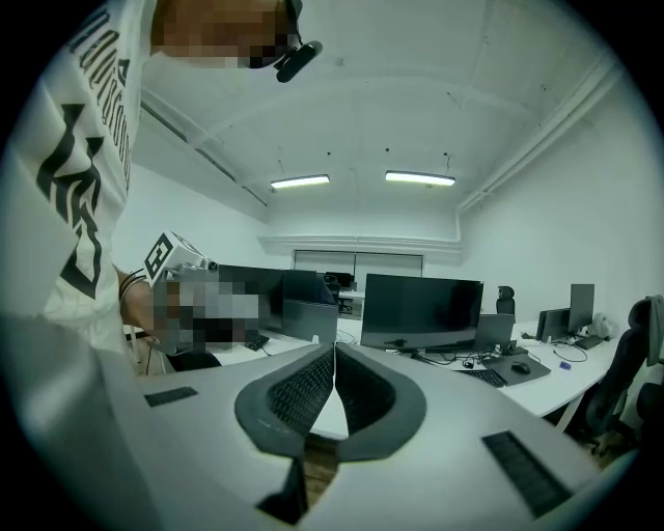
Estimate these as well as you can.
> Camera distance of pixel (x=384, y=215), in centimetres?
373.6 cm
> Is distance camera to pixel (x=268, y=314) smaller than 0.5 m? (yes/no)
No
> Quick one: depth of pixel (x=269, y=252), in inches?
179.3 in
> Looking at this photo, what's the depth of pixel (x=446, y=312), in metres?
0.658 m
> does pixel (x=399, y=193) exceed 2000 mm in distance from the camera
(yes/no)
Yes
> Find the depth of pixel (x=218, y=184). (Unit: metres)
2.755 m
